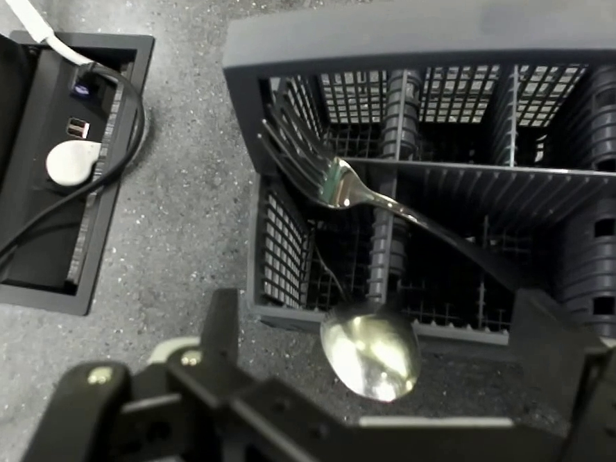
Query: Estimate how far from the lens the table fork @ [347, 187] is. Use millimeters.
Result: About 222 mm
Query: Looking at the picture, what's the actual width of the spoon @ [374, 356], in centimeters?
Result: About 3.8 cm
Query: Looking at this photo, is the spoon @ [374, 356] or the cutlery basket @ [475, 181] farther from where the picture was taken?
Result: The cutlery basket
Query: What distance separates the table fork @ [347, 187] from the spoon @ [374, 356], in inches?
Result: About 2.9 in
